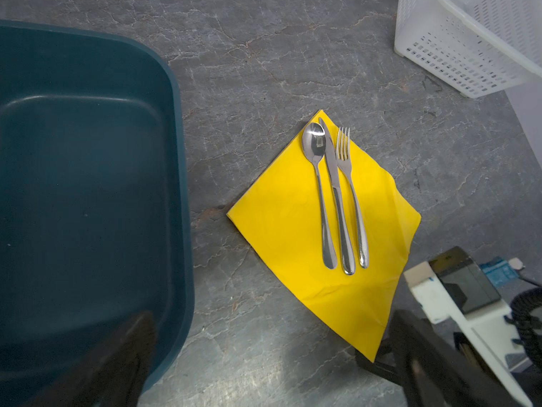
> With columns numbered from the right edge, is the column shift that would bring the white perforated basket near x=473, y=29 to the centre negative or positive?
positive
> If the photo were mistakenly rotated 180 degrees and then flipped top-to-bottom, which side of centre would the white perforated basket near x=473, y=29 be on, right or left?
left
